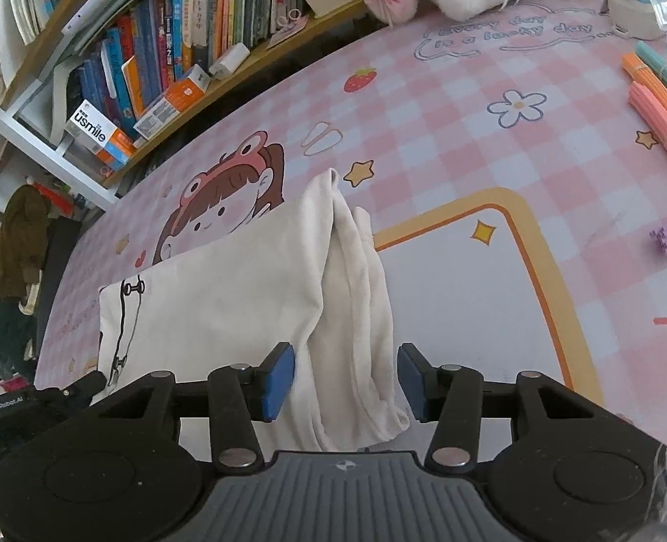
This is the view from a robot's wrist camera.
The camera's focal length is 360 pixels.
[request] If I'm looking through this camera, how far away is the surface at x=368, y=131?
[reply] 28.1 centimeters.
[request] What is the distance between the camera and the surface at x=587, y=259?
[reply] 14.5 centimeters.
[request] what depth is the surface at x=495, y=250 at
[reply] 17.6 centimeters.
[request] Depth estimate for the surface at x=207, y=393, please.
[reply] 8.4 centimeters.
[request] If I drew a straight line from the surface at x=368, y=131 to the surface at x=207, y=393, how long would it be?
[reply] 25.2 centimeters.
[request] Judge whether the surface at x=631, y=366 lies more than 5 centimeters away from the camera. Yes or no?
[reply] Yes.
